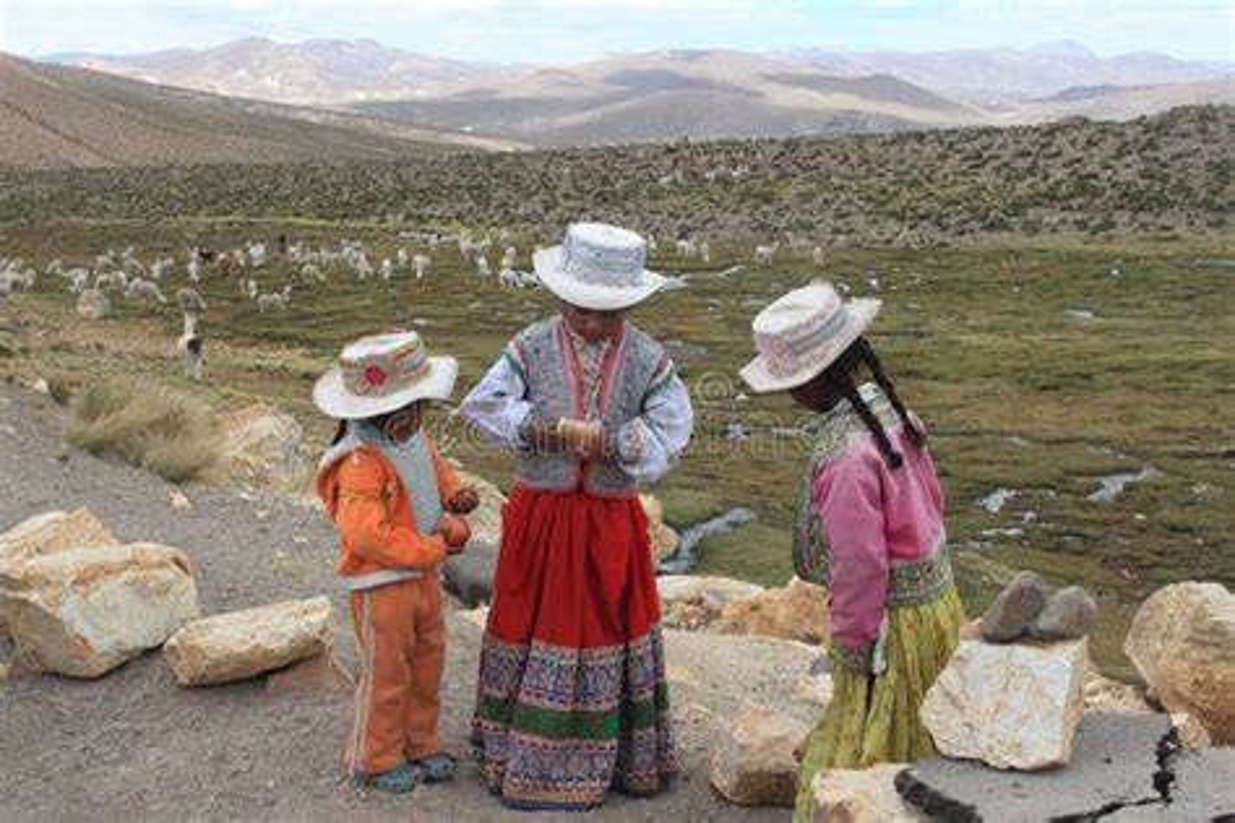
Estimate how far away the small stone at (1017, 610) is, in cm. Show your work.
Edge pixels: (1037, 574), (991, 641)
Physical span ≈ 28.2 cm
Apparent span = √((1037 − 991)² + (641 − 574)²) = 81 px
Focal length ≈ 1440 px
Depth = focal length × physical span ÷ apparent span = 1440 × 28.2 ÷ 81 = 501.3 cm
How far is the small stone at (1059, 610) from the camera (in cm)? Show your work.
Edge pixels: (1029, 624), (1094, 624)
Physical span ≈ 22.3 cm
Apparent span = 1094 − 1029 = 65 px
Depth = focal length × physical span ÷ apparent span = 1440 × 22.3 ÷ 65 = 494.0 cm
